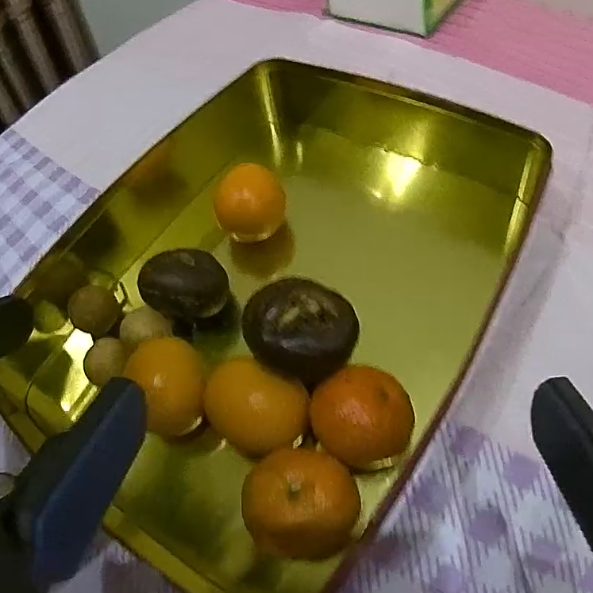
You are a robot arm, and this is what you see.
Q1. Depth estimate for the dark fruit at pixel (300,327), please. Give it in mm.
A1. ~164 millimetres.

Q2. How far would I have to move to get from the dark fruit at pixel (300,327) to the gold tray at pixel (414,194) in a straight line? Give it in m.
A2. ~0.121 metres.

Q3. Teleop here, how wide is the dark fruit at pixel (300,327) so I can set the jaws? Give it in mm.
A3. ~41 millimetres.

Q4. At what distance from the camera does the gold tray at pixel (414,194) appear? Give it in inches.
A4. ~10.2 inches.

